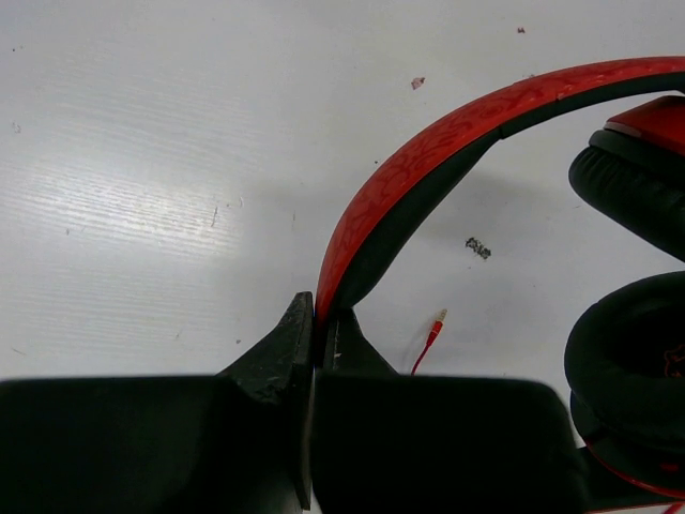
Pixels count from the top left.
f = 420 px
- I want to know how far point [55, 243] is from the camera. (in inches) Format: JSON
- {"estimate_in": 12.5}
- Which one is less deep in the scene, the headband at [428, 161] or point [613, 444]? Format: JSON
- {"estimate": "headband at [428, 161]"}
